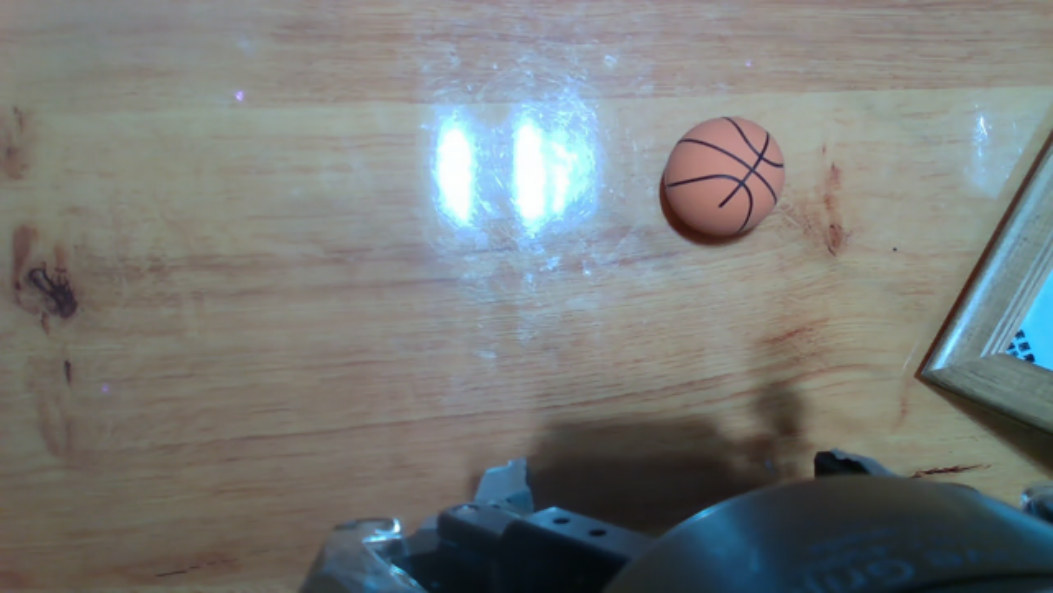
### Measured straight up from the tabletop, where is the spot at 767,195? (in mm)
53 mm

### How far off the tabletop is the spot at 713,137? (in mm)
51 mm

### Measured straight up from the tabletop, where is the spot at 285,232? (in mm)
0 mm

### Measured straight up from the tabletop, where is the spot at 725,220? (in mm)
51 mm

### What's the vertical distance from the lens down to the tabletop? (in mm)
426 mm

